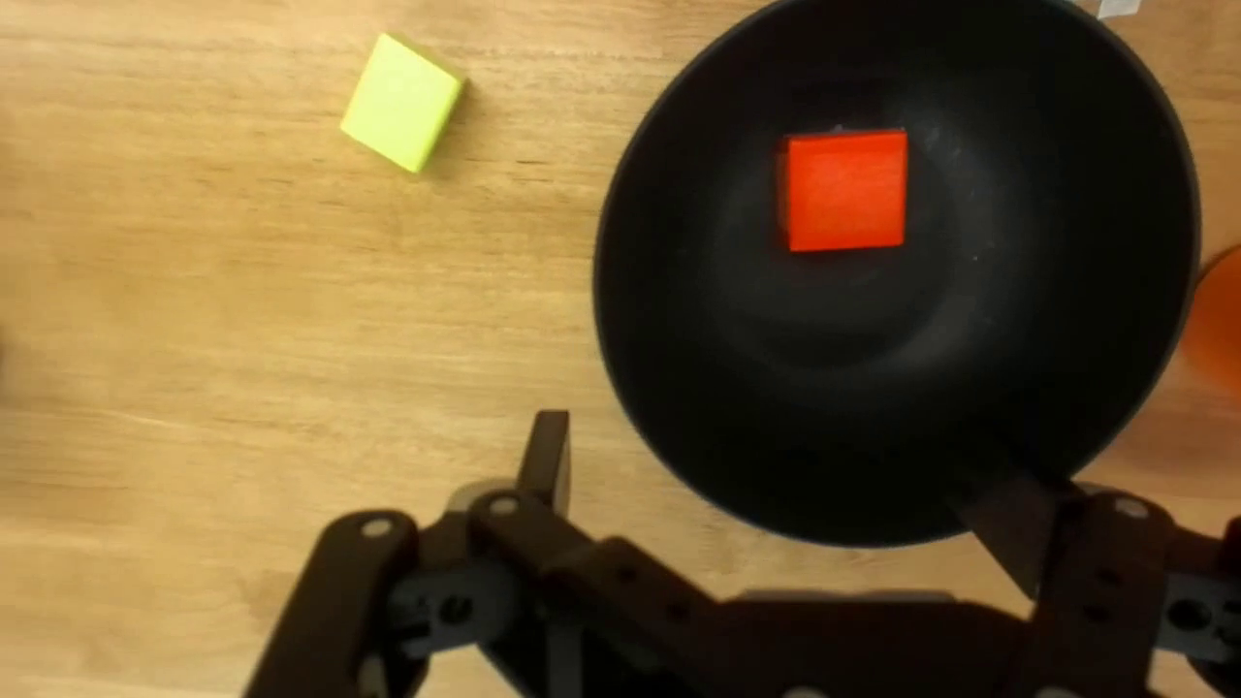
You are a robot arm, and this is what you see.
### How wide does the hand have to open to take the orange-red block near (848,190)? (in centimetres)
~3.9 centimetres.

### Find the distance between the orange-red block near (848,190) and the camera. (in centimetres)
~23.1 centimetres.

